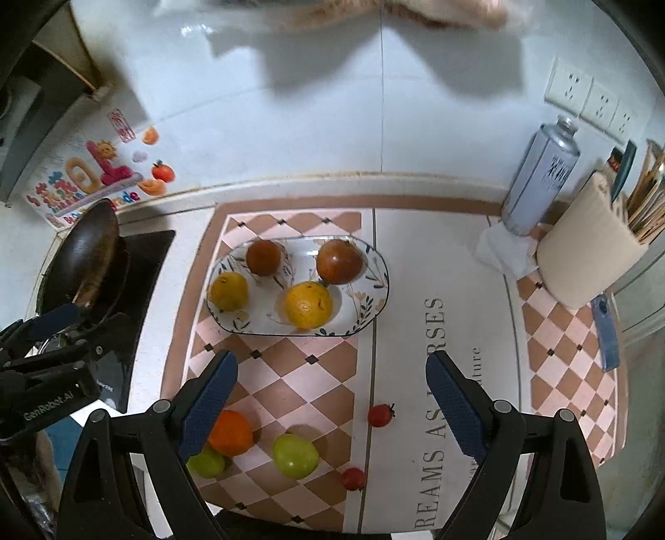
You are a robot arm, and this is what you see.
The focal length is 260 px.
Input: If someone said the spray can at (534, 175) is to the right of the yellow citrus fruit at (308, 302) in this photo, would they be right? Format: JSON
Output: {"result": "yes"}
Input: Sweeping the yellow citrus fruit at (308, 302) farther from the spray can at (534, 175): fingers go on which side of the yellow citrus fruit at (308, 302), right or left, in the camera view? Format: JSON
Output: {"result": "right"}
